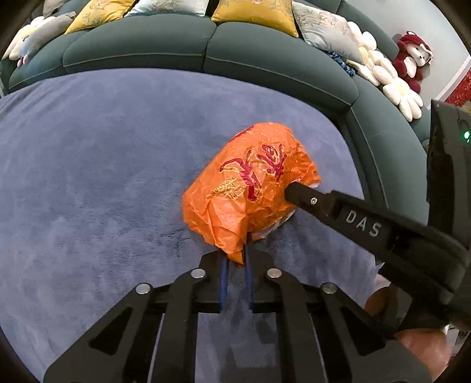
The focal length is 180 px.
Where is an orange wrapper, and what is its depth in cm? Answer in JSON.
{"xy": [236, 197], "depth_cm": 11.0}
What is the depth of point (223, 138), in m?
0.186
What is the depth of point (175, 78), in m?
0.215
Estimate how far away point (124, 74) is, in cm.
19.7
